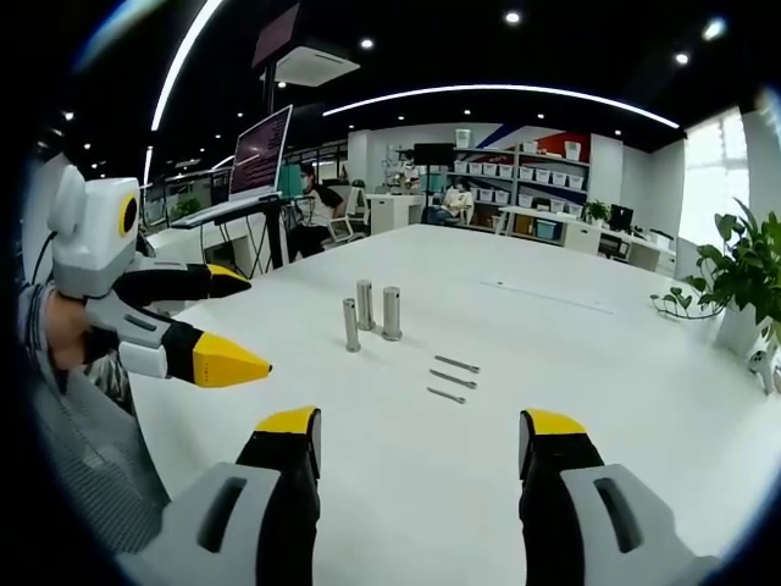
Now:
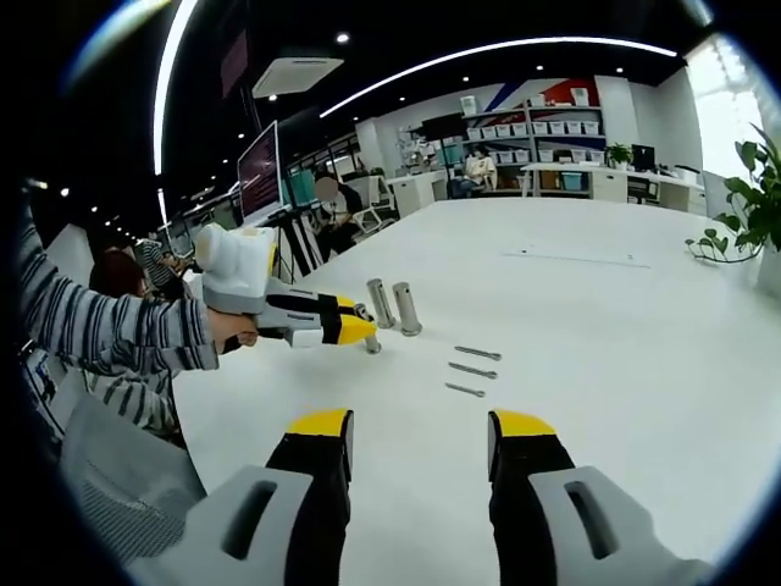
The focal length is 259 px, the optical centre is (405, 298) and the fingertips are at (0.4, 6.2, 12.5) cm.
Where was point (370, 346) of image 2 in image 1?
[350, 343]
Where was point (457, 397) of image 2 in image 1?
[437, 402]
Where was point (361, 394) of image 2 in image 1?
[339, 390]
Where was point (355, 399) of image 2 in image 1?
[333, 394]
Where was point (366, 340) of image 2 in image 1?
[347, 337]
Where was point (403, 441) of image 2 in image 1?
[384, 438]
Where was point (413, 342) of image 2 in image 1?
[393, 346]
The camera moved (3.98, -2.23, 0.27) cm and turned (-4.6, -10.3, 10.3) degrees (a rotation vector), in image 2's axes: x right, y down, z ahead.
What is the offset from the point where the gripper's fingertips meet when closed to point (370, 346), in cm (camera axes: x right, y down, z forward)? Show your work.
In image 1: (350, 343)
Lens distortion: small
With the camera's turn undone = (350, 343) rotated by (4.6, 10.3, -10.3) degrees = (404, 326)
Parallax in x = 404 − 370 = 34 px
Pixels from centre = 404 − 405 = -1 px
Depth = (focal length × move right − pixels from centre × move ahead) / parallax = (259 × 3.98 − (-1) × 0.27) / 34 = (1030.82 − (-0.27)) / 34 = 1031.09 / 34 = 30.3 cm
Right of the camera = (x − centre x) × depth / focal length = (370 − 405) × 30.3 / 259 = -4.1 cm
Down from the camera = (y − centre y) × depth / focal length = (346 − 298) × 30.3 / 259 = 5.6 cm
Offset = (right, down, depth) − fingertips = (-4.1, 5.6, 30.3) − (0.4, 6.2, 12.5) = (-4.5, -0.6, 17.8) cm
Would the fingertips close on that exact spot? no
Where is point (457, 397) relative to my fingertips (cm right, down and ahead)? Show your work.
In image 1: (437, 402)
Lens distortion: small
With the camera's turn undone = (437, 402) rotated by (4.6, 10.3, -10.3) degrees = (501, 371)
Parallax in x = 501 − 457 = 44 px
Pixels from centre = 501 − 405 = 96 px
Depth = (focal length × move right − pixels from centre × move ahead) / parallax = (259 × 3.98 − 96 × 0.27) / 44 = (1030.82 − 25.92) / 44 = 1004.9 / 44 = 22.8 cm
Right of the camera ≈ 4.9 cm
Down from the camera ≈ 9.3 cm
Offset = (right, down, depth) − fingertips = (4.9, 9.3, 22.8) − (0.4, 6.2, 12.5) = (4.5, 3.1, 10.3) cm
Would the fingertips close on that exact spot? no
